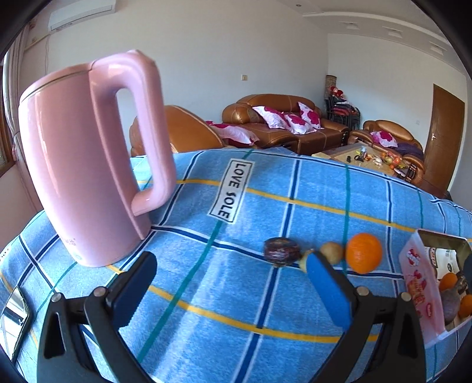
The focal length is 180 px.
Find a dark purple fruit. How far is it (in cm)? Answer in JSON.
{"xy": [282, 252], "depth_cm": 15.8}
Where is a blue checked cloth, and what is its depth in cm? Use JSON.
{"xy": [236, 295], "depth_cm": 14.8}
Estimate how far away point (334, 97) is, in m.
2.81
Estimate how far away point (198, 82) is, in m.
1.84
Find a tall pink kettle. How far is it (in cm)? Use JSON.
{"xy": [88, 165], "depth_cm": 12.6}
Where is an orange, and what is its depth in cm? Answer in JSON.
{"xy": [363, 256], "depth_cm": 14.3}
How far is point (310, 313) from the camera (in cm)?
12.9
